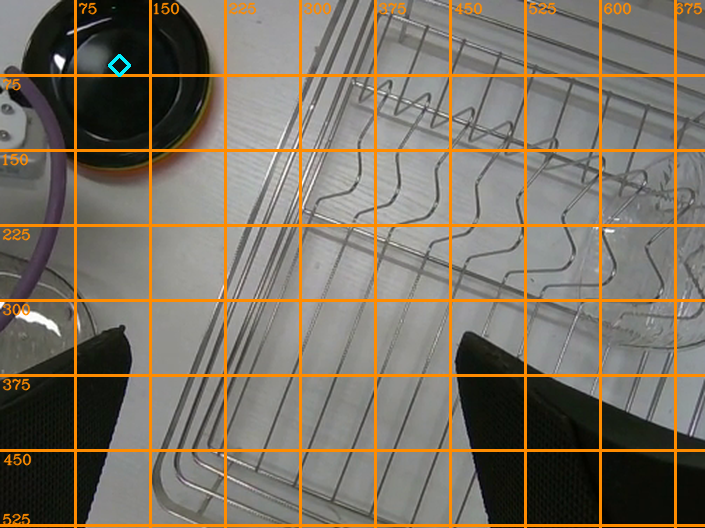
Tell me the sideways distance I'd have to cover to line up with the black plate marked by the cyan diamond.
Looks like 15.4 cm left.
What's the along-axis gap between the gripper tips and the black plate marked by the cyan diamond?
About 33.3 cm.
